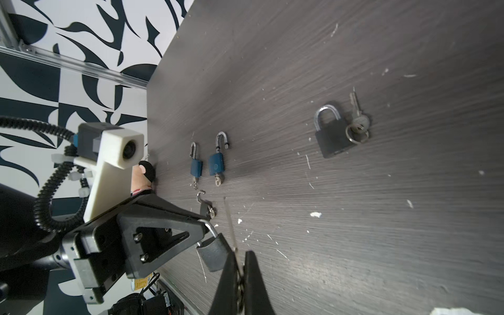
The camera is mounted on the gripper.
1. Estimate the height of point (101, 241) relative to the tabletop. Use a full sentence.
Relative to the tabletop, the height of point (101, 241) is 7.4 inches.
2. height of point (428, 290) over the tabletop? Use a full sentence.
Relative to the tabletop, the height of point (428, 290) is 0.0 inches.
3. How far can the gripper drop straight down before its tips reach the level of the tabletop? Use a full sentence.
The tool tip's height over the tabletop is 5.3 inches.
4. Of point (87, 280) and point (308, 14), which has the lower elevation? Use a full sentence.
Of point (87, 280) and point (308, 14), point (308, 14) is lower.
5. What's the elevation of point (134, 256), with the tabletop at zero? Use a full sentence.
Measured up from the tabletop, point (134, 256) is at 6.3 inches.
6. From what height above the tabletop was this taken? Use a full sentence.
The camera is 7.8 inches above the tabletop.
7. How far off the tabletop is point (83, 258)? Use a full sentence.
Point (83, 258) is 7.8 inches above the tabletop.
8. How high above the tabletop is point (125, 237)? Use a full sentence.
Measured up from the tabletop, point (125, 237) is at 6.7 inches.
